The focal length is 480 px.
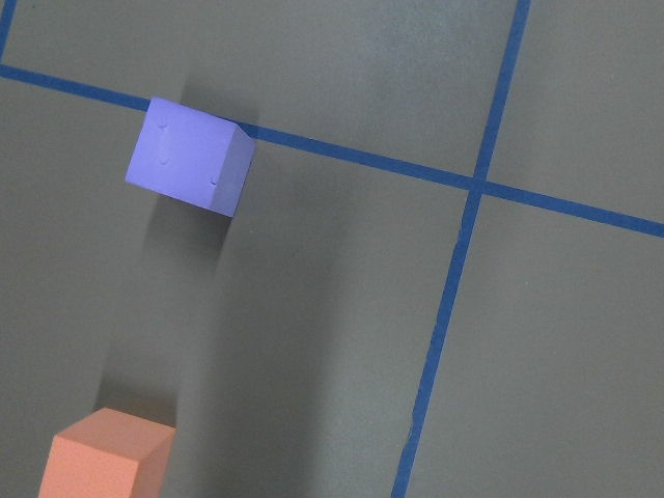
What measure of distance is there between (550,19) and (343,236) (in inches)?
9.09

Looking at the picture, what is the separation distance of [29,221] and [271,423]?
252 mm

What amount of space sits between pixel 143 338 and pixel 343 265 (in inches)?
6.61

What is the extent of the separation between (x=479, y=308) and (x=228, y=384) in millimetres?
202

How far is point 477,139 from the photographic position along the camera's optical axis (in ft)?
1.208

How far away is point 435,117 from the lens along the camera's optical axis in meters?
0.370

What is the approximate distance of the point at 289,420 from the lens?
0.369 metres

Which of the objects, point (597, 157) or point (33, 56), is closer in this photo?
point (597, 157)

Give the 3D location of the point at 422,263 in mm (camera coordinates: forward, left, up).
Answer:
(368, -70, -12)

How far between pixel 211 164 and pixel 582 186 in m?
0.274

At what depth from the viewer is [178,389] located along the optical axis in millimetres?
374

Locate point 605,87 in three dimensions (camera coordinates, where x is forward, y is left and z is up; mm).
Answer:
(364, -208, 122)

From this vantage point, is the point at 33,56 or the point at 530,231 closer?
the point at 530,231

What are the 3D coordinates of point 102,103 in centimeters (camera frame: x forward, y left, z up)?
(38.4, 18.5, 11.6)

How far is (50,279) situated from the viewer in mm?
382

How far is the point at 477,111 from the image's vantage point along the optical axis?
14.52 inches

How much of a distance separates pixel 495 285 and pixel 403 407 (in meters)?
0.116

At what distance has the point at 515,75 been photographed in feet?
1.208

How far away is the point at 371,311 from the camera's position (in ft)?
1.209

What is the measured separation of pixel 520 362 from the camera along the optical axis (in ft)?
1.186
